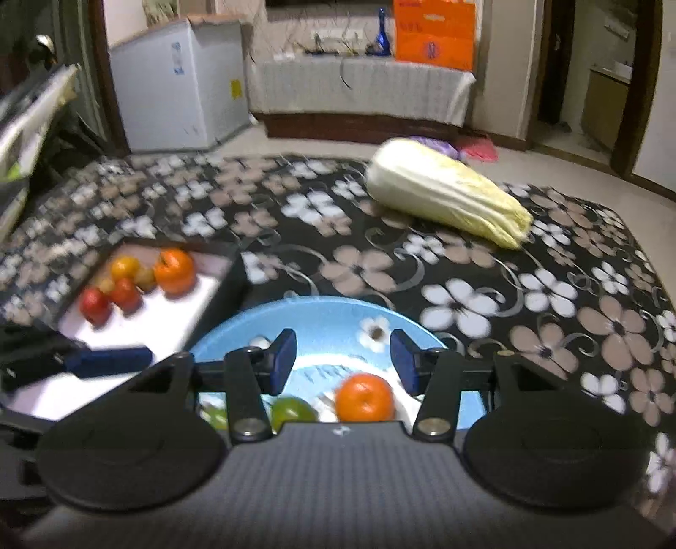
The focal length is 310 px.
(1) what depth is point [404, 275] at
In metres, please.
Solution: Approx. 0.308 m
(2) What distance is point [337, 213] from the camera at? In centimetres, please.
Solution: Approx. 39.2 cm
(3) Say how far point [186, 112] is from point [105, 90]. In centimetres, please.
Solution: Approx. 80.8 cm
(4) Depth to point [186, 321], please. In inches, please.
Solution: Approx. 10.3 in
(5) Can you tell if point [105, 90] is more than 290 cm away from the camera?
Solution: No
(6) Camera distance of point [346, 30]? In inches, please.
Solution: Approx. 64.4 in
